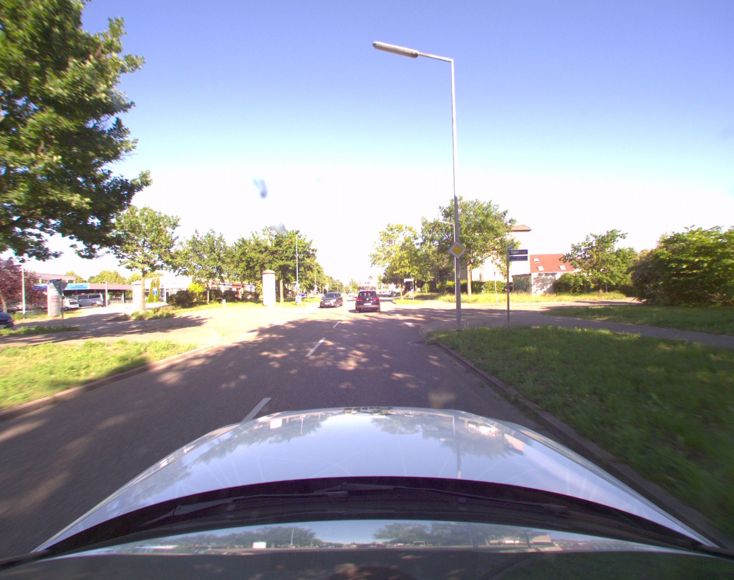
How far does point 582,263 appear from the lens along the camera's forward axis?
31.8 meters

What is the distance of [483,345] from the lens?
751 cm

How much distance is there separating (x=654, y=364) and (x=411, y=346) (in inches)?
195

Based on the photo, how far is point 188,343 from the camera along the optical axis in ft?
34.1

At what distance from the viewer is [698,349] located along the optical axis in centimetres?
611

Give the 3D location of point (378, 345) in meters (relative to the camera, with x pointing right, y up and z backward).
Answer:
(0.34, -1.61, -8.91)

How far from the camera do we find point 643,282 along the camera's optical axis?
17.3 metres

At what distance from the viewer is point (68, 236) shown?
10017 mm

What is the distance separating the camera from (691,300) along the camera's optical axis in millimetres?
15431

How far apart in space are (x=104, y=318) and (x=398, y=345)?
31192 millimetres

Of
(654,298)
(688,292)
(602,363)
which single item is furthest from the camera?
(654,298)

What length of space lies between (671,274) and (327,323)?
17.4m

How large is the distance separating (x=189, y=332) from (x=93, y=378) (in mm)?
8226

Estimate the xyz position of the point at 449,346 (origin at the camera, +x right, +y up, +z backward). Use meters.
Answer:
(2.11, -1.43, -7.82)

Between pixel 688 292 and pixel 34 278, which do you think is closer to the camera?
pixel 688 292

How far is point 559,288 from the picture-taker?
35.9 m

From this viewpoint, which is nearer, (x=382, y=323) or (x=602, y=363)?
(x=602, y=363)

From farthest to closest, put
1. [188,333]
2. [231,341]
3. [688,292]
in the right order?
[688,292] → [188,333] → [231,341]

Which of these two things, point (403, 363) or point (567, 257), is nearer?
point (403, 363)

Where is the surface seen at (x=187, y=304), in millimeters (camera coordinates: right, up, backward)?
(-20715, -1630, -34955)

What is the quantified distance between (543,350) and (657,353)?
1814mm

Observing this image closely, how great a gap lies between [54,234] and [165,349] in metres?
5.95

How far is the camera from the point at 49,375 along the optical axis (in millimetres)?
5939
